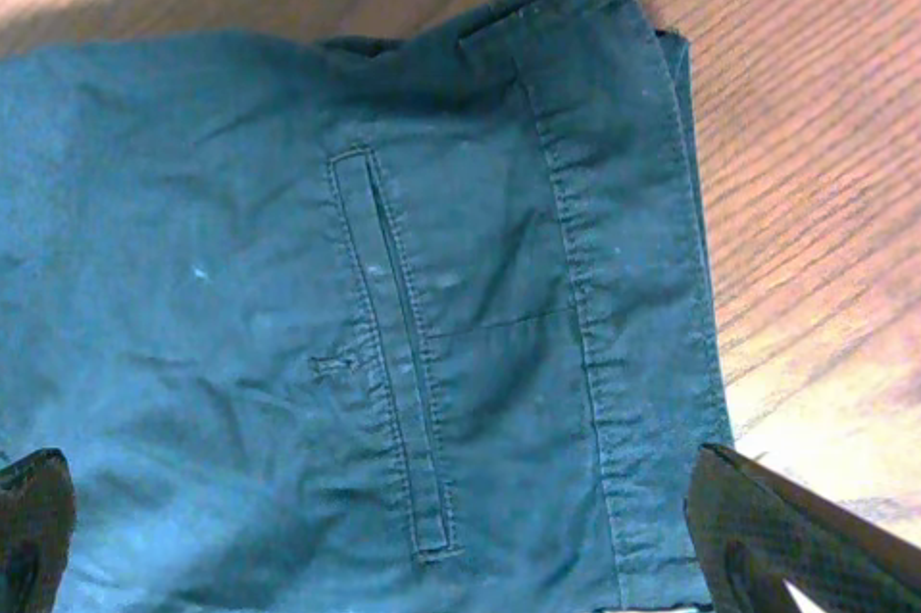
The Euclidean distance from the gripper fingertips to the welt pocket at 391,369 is 138 millimetres.
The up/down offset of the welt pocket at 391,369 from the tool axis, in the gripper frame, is 59 millimetres down.
